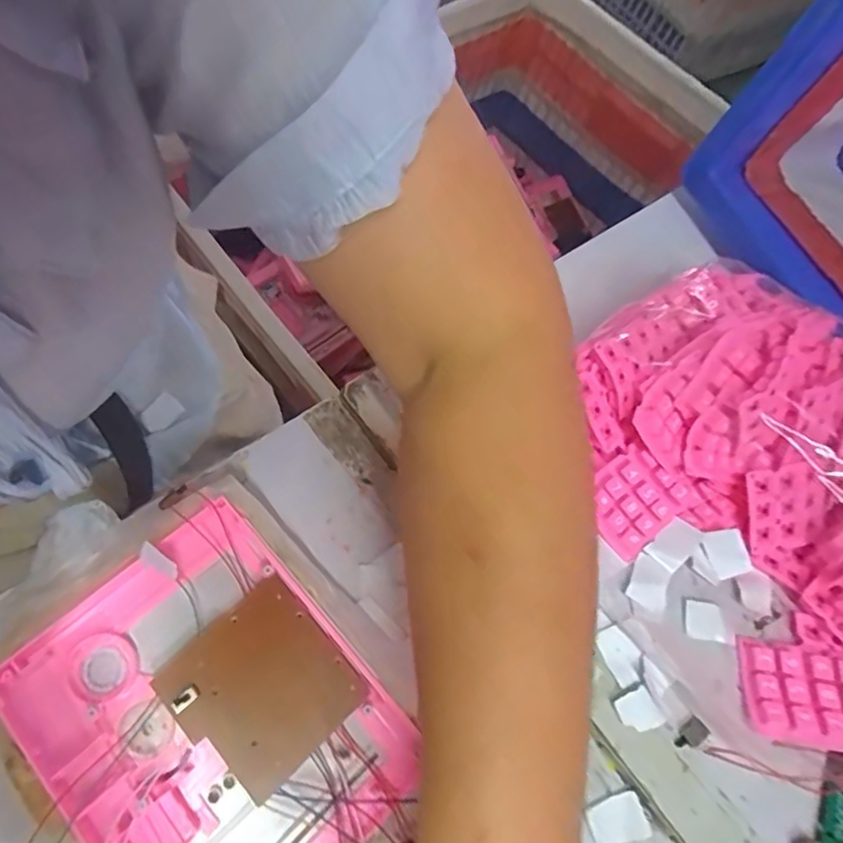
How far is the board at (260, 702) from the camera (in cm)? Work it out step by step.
Endpoints: (191, 742), (323, 629)
True size ≈ 8.1 cm
Size in the image = sqrt((323 - 191)^2 + (742 - 629)^2) = 174 px
Focal length ≈ 600 px
Depth = focal length * true size / size in the image = 600 * 8.1 / 174 = 27.9 cm
